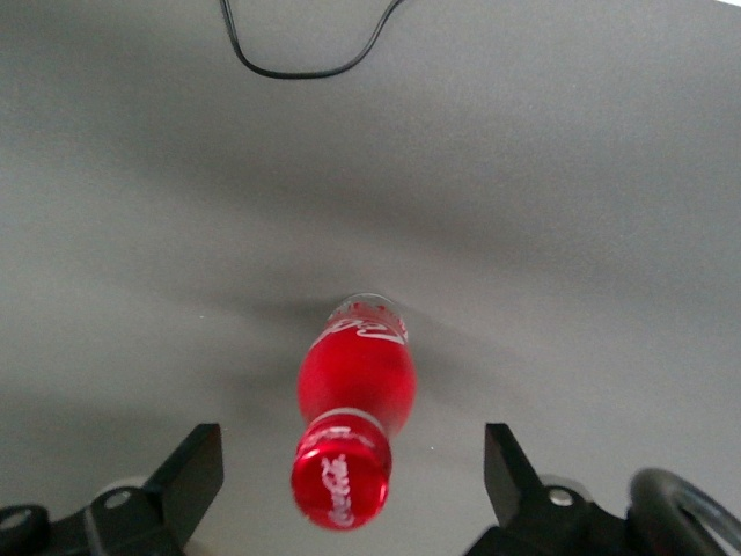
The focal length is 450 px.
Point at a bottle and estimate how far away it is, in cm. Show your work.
Position in the image: (356, 375)
Opposite edges: (300, 408), (409, 415)
Size in pixels = √((409 - 300)² + (415 - 408)²) = 109 px
True size ≈ 4.3 cm
Depth = focal length × true size / size in pixels = 450 × 4.3 / 109 = 17.8 cm
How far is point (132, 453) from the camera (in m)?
0.306
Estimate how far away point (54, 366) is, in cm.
30.0
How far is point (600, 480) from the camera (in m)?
0.310
